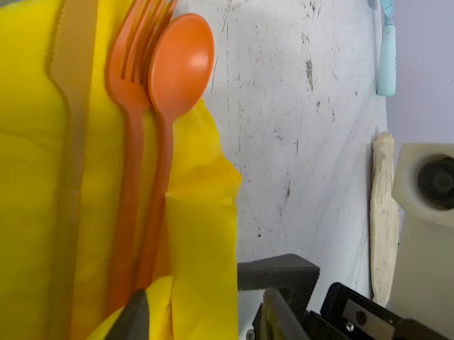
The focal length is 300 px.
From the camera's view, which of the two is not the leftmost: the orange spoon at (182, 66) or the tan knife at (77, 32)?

The orange spoon.

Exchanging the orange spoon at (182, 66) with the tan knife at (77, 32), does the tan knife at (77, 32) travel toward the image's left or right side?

Right.

